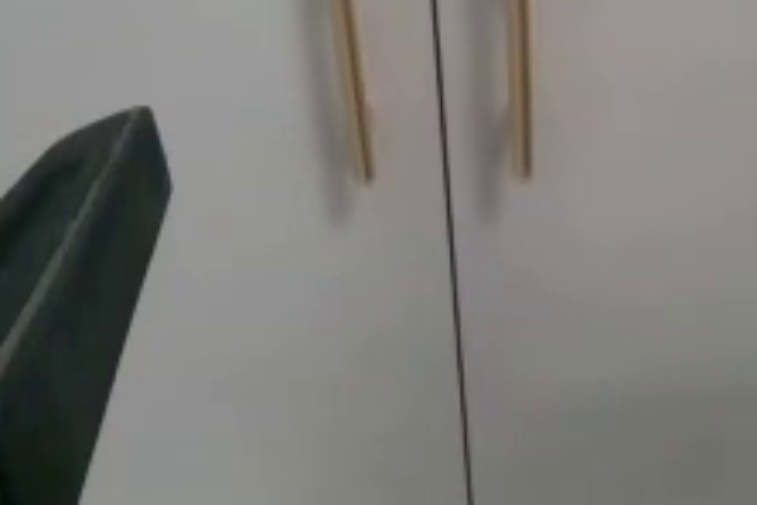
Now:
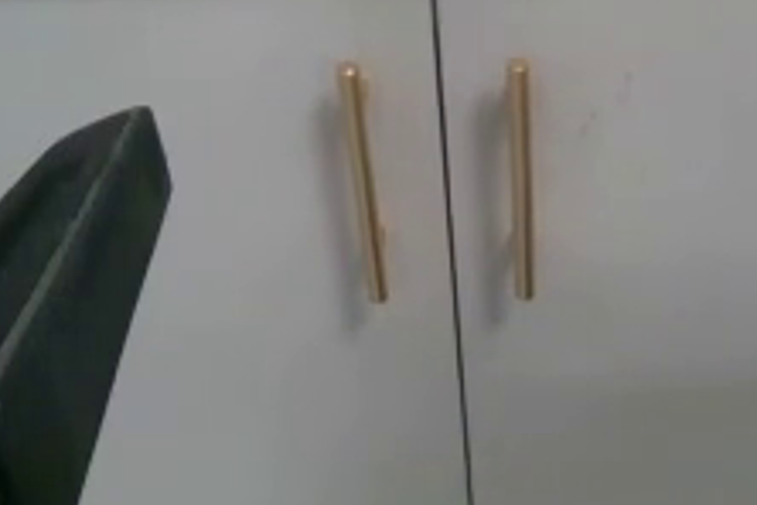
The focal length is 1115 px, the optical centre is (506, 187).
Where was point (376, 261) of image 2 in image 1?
[362, 137]
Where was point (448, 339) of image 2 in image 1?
[440, 231]
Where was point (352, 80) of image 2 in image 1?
out of view
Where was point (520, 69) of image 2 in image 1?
out of view
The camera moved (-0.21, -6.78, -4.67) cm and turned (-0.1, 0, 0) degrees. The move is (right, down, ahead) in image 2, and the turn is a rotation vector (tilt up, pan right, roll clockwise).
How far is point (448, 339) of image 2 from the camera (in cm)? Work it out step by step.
Same point in image 1: (440, 231)
Lens distortion: small
Without the rotation = (440, 231) rotated by (0.1, 0, 0) degrees = (440, 229)
Shift in y = 229 - 339 = -110 px
Pixels from centre = 229 - 187 = 42 px
Depth = (focal length · move down - pixels from centre · move ahead) / shift = (1115 · (-6.78) - 42 · (-4.67)) / (-110) = (-7559.7 - (-196.14)) / (-110) = -7363.56 / (-110) = 66.9 cm
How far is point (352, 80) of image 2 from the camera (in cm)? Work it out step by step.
Same point in image 1: out of view, so can't triangulate
Estimated depth ≈ 52.0 cm
